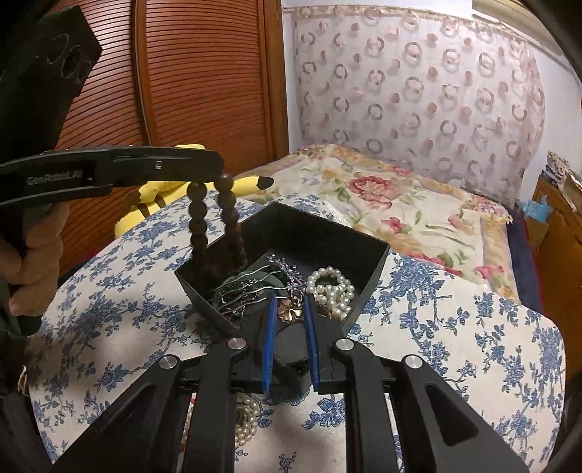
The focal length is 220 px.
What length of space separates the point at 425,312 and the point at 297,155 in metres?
1.22

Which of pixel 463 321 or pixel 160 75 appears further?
pixel 160 75

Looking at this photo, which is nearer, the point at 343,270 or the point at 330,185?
the point at 343,270

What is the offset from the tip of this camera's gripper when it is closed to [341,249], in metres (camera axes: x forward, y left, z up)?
(0.074, -0.047, 0.033)

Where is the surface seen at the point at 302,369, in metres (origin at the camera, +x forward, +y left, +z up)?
(0.107, -0.007, -0.066)

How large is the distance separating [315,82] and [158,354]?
7.375 feet

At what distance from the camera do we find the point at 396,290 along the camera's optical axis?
0.673 feet

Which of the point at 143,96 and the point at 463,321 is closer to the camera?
the point at 463,321

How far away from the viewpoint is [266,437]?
0.11 meters

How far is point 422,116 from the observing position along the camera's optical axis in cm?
136.5

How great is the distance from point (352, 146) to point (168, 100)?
1668mm

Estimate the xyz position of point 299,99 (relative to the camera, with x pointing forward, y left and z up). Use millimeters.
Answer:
(1880, -92, 1446)

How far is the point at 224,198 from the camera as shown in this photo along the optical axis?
0.457 ft

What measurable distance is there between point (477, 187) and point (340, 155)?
4.306ft

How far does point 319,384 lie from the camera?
66 mm

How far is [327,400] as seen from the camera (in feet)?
0.44

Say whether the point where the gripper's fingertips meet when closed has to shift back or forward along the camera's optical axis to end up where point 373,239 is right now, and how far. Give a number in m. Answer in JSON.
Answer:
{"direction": "forward", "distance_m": 0.048}

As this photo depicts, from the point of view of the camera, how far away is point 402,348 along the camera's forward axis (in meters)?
0.16

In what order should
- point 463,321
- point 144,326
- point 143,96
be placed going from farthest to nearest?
point 143,96 → point 144,326 → point 463,321

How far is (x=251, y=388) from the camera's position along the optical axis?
6.7 cm

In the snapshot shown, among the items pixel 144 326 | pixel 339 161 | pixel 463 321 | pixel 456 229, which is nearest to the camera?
pixel 463 321

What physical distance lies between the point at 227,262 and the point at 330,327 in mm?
141

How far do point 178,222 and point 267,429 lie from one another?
317 mm

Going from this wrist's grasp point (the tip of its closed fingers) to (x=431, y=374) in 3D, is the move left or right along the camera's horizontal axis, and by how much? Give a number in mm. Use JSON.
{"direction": "right", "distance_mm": 47}

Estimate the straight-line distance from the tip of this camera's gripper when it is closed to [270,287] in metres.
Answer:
0.08

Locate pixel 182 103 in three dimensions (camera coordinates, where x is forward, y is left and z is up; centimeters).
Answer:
(70.8, 44.1, 58.3)

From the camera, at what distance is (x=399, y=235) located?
2.285 ft
